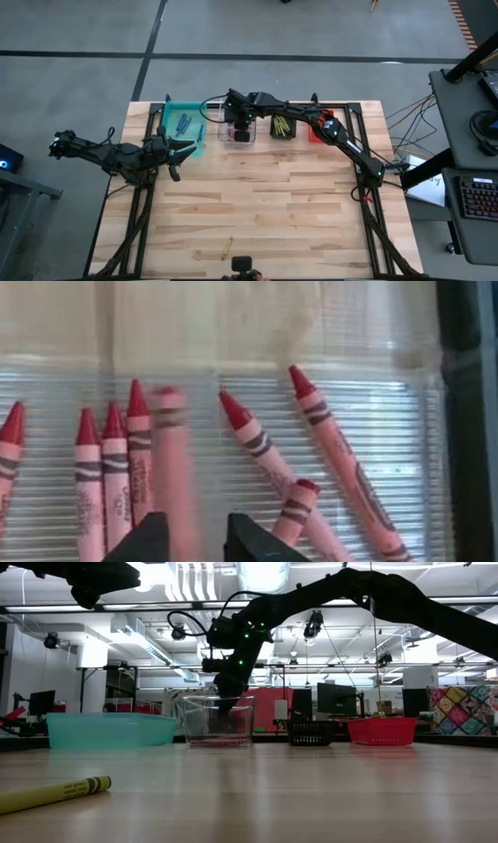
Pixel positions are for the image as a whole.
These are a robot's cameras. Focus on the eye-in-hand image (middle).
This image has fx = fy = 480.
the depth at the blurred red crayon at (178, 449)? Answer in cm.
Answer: Around 17.0 centimeters.
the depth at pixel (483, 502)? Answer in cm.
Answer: Around 20.4 centimeters.
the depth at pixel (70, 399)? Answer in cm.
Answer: Around 15.9 centimeters.
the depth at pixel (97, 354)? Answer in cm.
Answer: Around 16.5 centimeters.
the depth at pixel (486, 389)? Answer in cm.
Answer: Around 21.2 centimeters.
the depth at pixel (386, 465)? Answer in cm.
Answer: Around 19.8 centimeters.
